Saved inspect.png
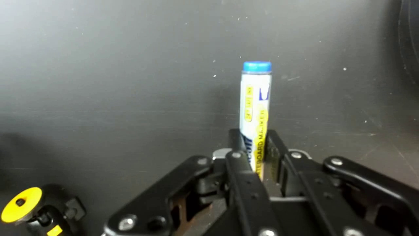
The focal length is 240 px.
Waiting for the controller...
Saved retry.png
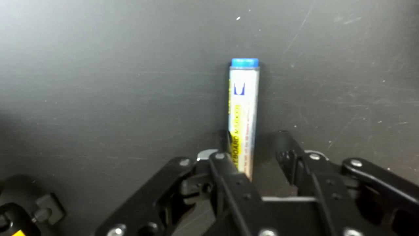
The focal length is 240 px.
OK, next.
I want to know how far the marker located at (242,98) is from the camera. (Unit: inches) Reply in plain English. 5.9 inches, roughly.
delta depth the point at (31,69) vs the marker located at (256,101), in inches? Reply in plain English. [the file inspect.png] Approximately 2.5 inches.
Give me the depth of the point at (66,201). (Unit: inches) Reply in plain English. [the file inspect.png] Approximately 9.6 inches.
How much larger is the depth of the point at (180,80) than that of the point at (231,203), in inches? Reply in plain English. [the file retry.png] About 3.1 inches.
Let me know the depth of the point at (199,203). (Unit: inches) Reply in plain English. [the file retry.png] The camera is 7.5 inches from the point at (199,203).
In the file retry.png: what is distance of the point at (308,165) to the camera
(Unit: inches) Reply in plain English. Estimated at 4.7 inches.
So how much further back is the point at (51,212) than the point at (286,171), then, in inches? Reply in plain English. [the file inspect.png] The point at (51,212) sits 3.9 inches further back.
